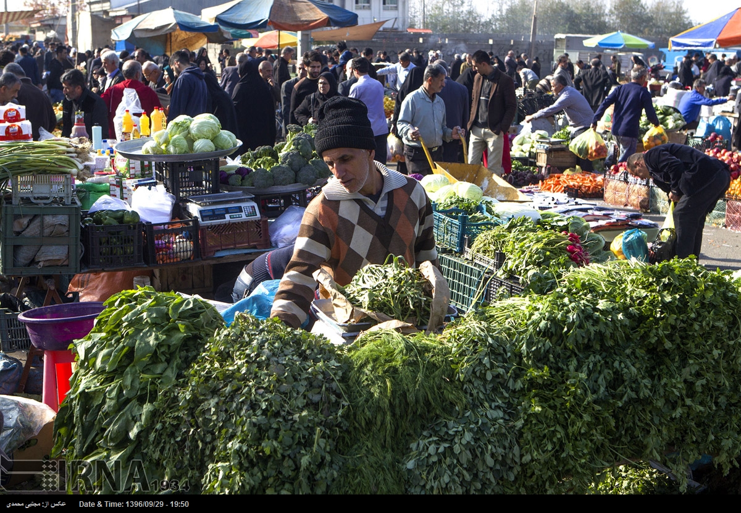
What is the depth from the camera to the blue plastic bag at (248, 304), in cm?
379.3
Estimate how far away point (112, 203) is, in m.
5.059
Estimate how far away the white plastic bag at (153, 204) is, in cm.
527.7
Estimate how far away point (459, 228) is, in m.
4.242
